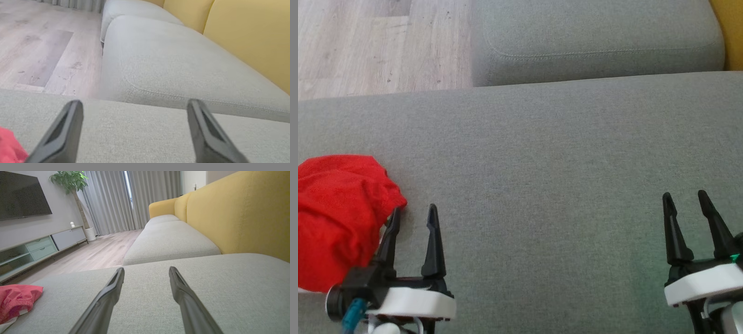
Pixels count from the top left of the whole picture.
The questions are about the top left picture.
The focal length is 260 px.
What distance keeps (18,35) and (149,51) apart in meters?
1.448

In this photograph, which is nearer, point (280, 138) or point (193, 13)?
point (280, 138)

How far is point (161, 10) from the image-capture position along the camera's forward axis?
225.5 centimetres

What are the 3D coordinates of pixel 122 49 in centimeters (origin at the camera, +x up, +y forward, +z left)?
(10.8, 90.4, 7.6)

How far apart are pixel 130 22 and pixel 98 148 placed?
42.29 inches

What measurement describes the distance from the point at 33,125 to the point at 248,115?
55.2 centimetres

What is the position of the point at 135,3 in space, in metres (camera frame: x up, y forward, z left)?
(0.672, 2.266, 0.084)

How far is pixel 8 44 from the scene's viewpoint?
167.2cm

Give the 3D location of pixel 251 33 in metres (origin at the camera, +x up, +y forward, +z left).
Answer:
(0.215, 1.184, -0.472)

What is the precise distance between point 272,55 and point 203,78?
0.433 metres

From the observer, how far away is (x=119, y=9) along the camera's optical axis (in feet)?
6.237

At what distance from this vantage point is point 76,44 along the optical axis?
6.567 feet

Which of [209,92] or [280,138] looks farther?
[209,92]

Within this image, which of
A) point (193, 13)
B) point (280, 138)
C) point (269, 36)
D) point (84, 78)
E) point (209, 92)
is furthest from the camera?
point (193, 13)

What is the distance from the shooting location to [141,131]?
36.7 cm

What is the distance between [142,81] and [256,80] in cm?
40.5

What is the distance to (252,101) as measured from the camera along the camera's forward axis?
704mm

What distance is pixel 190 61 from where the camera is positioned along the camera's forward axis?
0.833m

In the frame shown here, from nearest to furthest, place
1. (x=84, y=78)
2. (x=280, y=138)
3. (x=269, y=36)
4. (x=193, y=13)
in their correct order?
(x=280, y=138) < (x=269, y=36) < (x=84, y=78) < (x=193, y=13)

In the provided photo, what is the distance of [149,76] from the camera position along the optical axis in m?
0.686

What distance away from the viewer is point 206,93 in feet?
2.228

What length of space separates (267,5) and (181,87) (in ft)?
2.299

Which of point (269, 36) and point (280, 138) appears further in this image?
point (269, 36)
